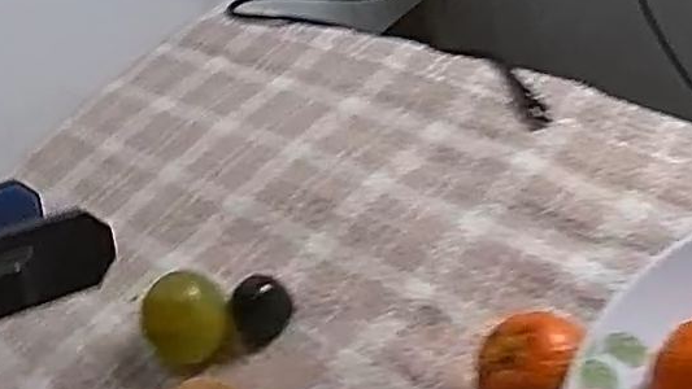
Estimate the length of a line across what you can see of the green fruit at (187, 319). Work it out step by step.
True size ≈ 3.3 cm
Edges: (140, 319), (229, 319)
Size in pixels = 229 − 140 = 89 px
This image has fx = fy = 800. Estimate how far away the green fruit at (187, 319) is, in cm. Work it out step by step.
Distance = focal length × true size ÷ size in pixels = 800 × 3.3 ÷ 89 = 29.7 cm
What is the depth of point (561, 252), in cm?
29.5
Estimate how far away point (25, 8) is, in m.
0.40
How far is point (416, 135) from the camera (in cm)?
35.7
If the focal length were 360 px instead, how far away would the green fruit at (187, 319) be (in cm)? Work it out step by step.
Distance = focal length × true size ÷ size in pixels = 360 × 3.3 ÷ 89 = 13.3 cm
